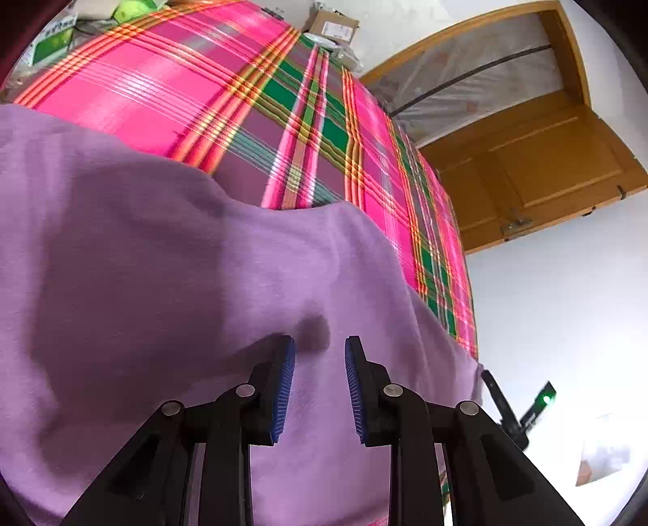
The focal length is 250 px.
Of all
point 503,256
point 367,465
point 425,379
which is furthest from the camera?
point 503,256

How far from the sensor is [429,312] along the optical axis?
9.27 inches

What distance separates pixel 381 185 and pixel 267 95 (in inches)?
6.69

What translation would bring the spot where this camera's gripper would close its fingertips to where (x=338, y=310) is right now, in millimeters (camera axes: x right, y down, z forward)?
(10, -14, 22)

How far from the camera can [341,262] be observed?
0.159 m

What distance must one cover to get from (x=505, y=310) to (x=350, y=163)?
1304mm

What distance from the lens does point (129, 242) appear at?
0.246ft

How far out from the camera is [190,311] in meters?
0.090

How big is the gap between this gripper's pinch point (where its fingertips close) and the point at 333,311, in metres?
0.024

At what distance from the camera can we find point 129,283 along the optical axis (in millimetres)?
74

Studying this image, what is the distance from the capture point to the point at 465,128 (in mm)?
1398

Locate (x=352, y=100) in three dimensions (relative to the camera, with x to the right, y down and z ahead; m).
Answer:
(0.048, -0.286, 0.329)

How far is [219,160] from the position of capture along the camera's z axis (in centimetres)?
13.2

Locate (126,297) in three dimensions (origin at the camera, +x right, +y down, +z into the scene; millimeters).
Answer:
(-74, 8, 72)

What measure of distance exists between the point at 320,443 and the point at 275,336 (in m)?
0.071

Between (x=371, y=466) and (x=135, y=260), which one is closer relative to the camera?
(x=135, y=260)

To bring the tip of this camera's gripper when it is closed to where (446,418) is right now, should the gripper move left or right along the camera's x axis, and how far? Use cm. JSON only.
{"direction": "right", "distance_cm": 4.2}

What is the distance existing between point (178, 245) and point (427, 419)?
0.111 m

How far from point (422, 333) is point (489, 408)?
117.5 cm

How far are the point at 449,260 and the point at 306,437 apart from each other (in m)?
0.416

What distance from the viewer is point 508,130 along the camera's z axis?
3.597 feet

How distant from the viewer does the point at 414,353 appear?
19.6 centimetres

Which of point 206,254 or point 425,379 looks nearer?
point 206,254

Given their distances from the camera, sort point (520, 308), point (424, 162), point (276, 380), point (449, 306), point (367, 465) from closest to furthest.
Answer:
point (276, 380), point (367, 465), point (449, 306), point (424, 162), point (520, 308)

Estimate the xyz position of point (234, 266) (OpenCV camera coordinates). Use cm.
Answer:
(-4.0, -0.5, 10.7)

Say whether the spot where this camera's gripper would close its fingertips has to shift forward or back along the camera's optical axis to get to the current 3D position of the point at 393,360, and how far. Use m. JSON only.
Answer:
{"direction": "forward", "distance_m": 0.053}

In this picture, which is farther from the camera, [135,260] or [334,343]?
[334,343]
